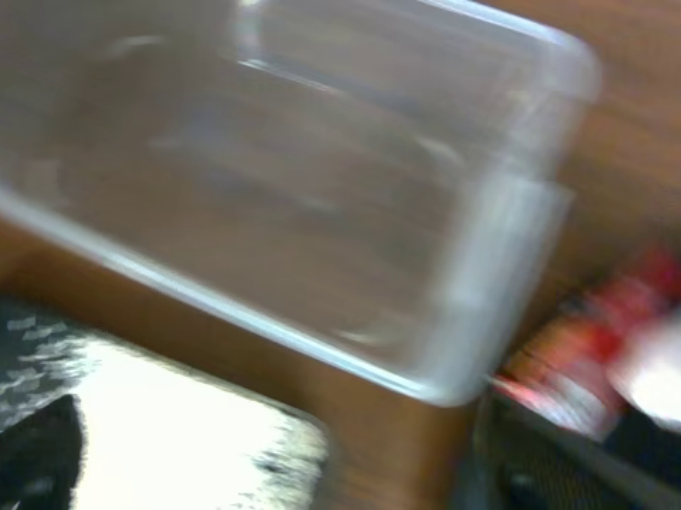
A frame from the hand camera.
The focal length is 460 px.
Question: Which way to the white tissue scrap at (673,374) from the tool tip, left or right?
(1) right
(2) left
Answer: 1

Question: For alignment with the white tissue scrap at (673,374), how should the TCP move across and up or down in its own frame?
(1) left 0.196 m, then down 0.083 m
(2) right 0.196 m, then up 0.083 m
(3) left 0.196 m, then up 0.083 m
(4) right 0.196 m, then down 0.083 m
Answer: 4

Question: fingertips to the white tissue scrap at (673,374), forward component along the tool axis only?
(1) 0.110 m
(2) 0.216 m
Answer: 1

